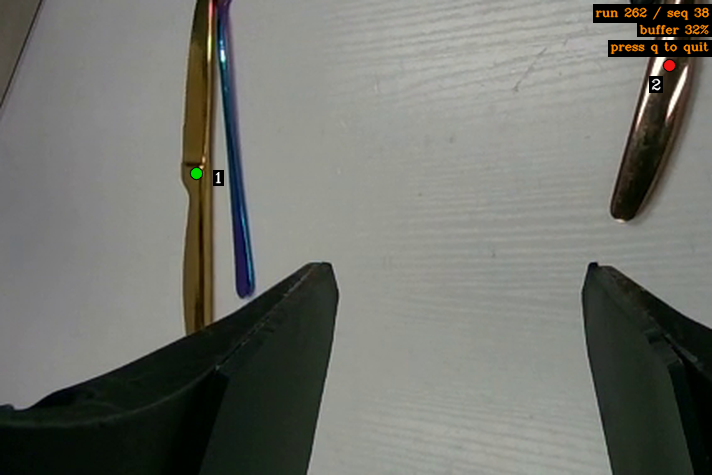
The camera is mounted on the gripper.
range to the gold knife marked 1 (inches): 13.9
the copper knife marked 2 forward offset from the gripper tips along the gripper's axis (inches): 4.1
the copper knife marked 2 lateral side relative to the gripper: right
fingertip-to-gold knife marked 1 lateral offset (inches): 5.5 to the left
